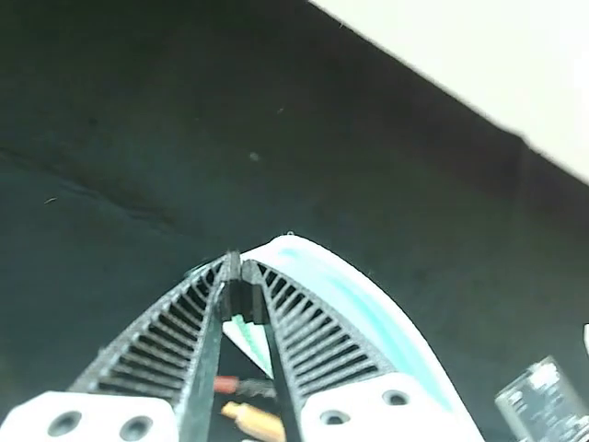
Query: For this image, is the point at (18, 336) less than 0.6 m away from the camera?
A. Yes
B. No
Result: A
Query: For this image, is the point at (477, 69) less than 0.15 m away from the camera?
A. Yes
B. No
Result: B
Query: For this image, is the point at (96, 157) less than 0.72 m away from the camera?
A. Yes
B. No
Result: A
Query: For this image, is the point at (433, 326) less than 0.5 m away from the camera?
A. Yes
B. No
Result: A
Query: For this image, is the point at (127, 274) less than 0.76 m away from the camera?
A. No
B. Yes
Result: B
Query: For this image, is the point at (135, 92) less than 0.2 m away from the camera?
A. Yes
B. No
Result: B
